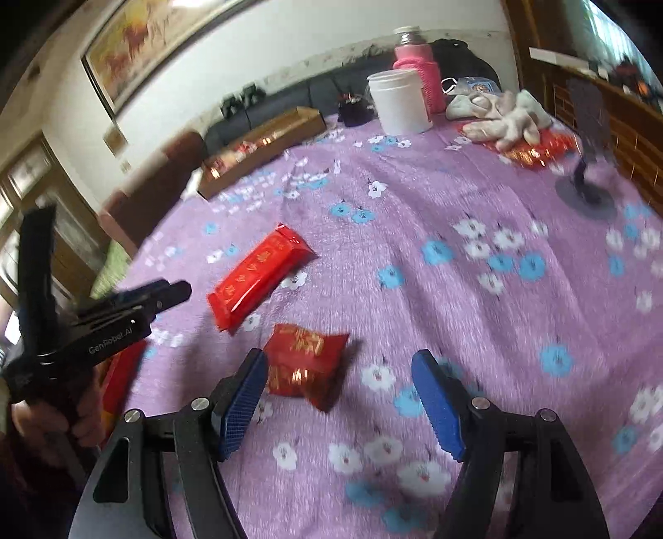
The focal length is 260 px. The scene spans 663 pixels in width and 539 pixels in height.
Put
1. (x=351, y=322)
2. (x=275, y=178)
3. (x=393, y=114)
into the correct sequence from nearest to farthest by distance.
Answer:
1. (x=351, y=322)
2. (x=393, y=114)
3. (x=275, y=178)

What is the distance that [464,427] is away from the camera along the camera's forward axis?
2.49 inches

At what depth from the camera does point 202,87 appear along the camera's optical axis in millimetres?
1203

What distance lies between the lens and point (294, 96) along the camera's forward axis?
114.4cm

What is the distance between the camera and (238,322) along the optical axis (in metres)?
0.215

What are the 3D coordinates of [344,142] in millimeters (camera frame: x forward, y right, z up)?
(384, 11, 241)

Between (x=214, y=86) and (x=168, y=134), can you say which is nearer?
(x=214, y=86)

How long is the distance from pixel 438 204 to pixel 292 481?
24.6 cm

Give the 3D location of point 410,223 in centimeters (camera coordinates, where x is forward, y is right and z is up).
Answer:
(20.6, 6.1, 5.2)

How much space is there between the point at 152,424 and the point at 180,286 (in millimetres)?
146

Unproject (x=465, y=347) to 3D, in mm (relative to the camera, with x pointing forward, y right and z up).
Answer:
(133, 75, -36)

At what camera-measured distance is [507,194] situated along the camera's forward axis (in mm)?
193

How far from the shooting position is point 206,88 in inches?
47.78

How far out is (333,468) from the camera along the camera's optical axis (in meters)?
0.119

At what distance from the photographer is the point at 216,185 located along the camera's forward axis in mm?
453

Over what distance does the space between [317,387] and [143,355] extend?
253 millimetres

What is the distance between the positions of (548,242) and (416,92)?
286 millimetres

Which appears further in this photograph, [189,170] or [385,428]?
[189,170]

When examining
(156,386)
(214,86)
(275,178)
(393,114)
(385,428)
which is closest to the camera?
(385,428)

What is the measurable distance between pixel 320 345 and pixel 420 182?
0.621 ft

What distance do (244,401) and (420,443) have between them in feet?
0.306

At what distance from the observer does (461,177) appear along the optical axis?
0.228 meters

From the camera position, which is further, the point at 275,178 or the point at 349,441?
the point at 275,178
